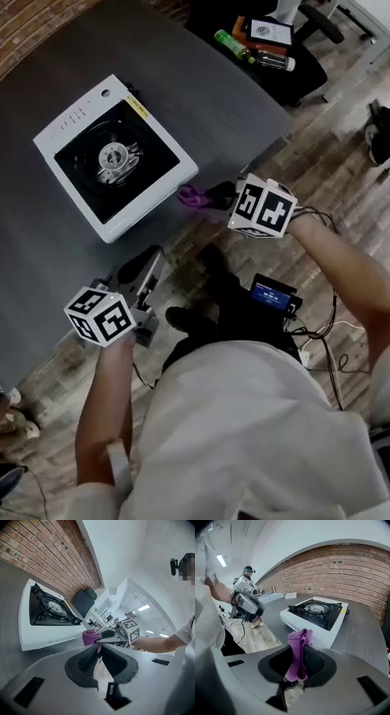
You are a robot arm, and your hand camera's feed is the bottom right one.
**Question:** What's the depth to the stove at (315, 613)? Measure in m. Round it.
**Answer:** approximately 0.22 m

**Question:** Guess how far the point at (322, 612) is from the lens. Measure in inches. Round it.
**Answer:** approximately 8 in

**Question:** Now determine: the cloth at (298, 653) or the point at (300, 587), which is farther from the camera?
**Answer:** the point at (300, 587)

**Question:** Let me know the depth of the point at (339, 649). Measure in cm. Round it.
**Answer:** approximately 15 cm

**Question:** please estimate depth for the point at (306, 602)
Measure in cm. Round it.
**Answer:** approximately 34 cm

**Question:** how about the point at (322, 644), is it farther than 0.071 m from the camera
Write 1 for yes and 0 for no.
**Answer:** 1

